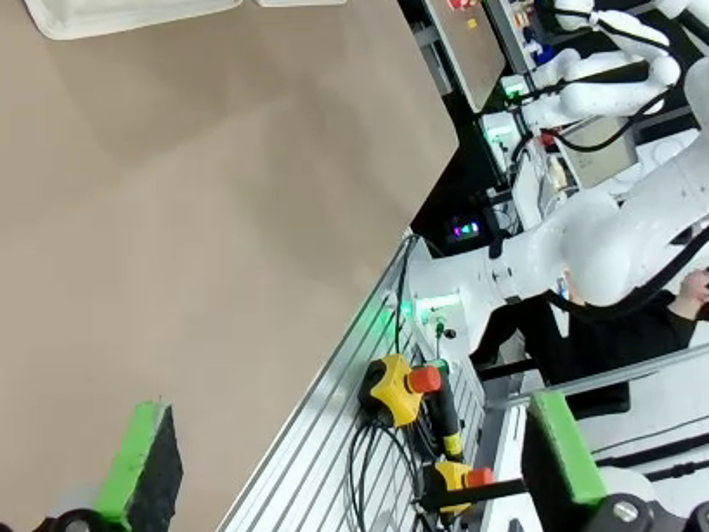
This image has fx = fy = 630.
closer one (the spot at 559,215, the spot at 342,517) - The spot at 342,517
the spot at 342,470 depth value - 78.5 cm
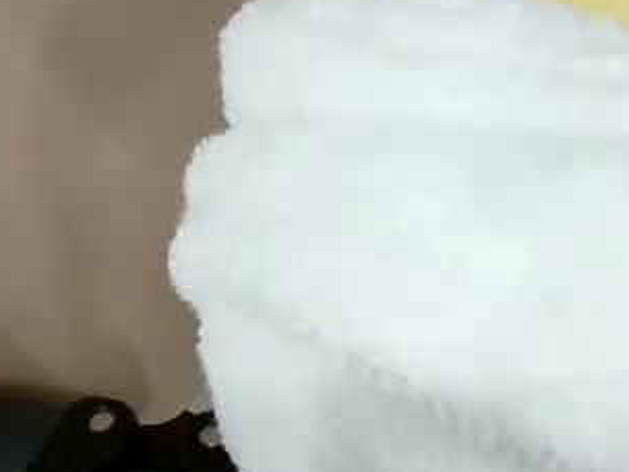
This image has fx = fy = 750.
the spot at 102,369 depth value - 37.8 cm
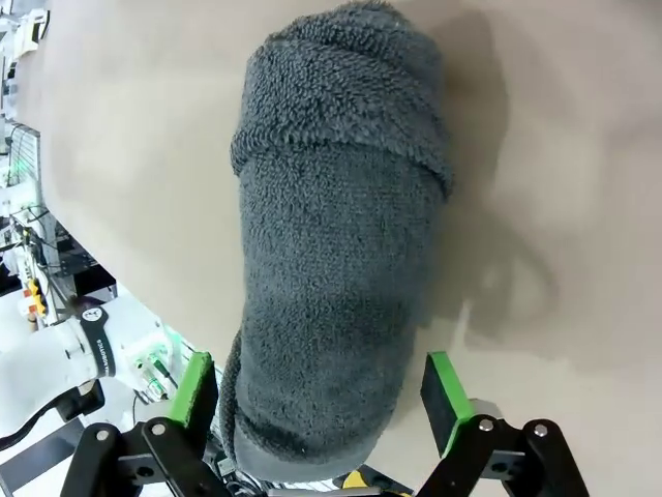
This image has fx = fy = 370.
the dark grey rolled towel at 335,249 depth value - 10.9 cm
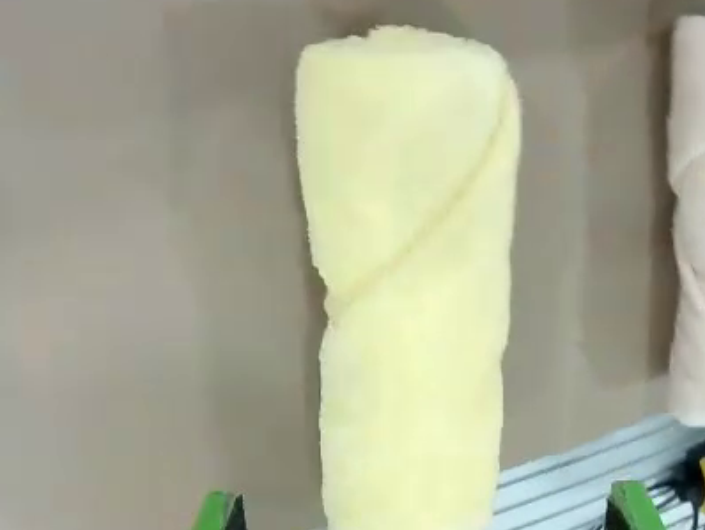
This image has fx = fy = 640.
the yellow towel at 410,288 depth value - 21.6 cm
